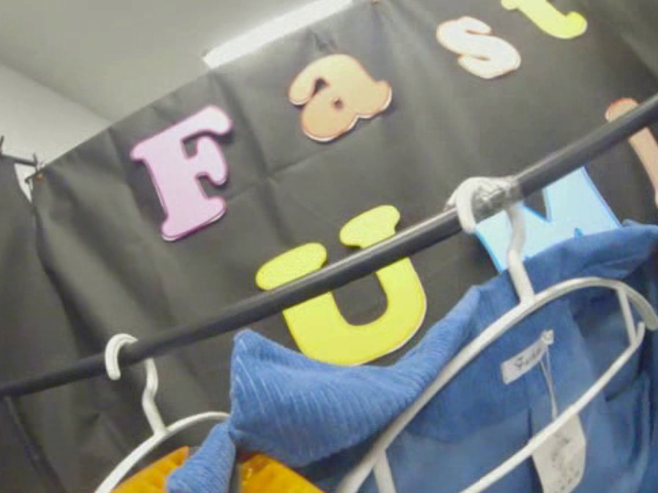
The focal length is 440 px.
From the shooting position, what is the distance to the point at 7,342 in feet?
2.46

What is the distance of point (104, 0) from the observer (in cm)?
165.0

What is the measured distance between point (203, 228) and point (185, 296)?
0.620ft

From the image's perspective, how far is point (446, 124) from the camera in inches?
36.66

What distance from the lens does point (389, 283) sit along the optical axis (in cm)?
88.4

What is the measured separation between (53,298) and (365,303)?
77.8 cm

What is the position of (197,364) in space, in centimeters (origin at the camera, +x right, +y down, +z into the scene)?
(-27.6, 30.2, 89.7)

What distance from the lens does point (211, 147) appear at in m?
1.02

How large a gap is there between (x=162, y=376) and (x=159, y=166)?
23.48 inches

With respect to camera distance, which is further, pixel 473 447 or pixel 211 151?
pixel 211 151

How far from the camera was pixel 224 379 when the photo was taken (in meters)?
0.88

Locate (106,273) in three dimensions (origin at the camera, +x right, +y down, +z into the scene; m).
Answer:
(-0.544, 0.083, 0.972)

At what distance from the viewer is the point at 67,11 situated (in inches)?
62.66

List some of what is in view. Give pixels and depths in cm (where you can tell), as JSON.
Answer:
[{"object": "blue knit garment", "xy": [524, 435]}, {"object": "black rail", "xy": [360, 258], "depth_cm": 28.3}, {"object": "white hanger", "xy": [524, 366]}]

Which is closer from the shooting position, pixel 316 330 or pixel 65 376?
pixel 65 376

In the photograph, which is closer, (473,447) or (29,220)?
(473,447)

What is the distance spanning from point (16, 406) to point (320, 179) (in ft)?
2.63

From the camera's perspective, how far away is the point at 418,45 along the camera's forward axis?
1.00 m
